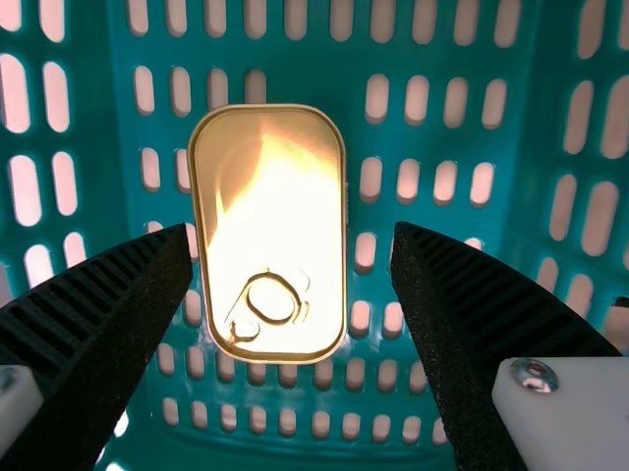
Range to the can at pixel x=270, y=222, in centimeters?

From where the picture was taken, the can at pixel x=270, y=222 is about 14.6 centimeters away.

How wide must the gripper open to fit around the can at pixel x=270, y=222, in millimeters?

The can at pixel x=270, y=222 measures 58 millimeters across.

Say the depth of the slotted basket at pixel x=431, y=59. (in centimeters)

The slotted basket at pixel x=431, y=59 appears at a camera distance of 17.2 centimeters.

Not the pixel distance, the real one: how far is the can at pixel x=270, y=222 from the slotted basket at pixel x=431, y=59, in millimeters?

As the crow flies, the can at pixel x=270, y=222 to the slotted basket at pixel x=431, y=59 is 105 millimeters.

